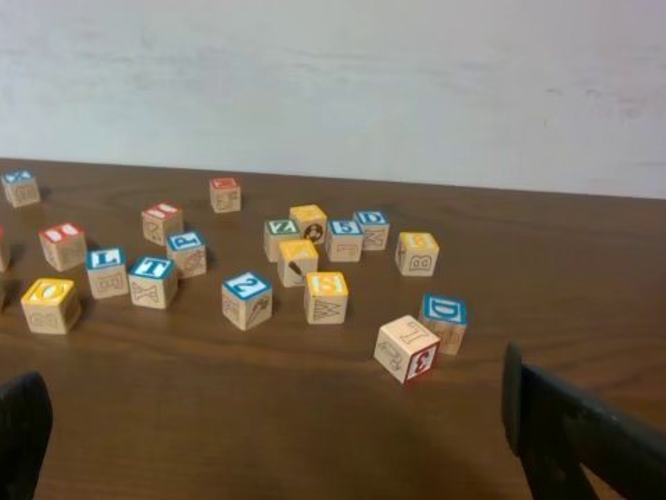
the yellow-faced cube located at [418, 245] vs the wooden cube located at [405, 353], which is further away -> yellow-faced cube
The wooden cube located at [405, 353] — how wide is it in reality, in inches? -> 1.8
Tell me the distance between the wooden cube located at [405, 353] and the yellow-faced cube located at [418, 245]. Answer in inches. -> 5.4
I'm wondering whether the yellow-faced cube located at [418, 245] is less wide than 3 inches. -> yes
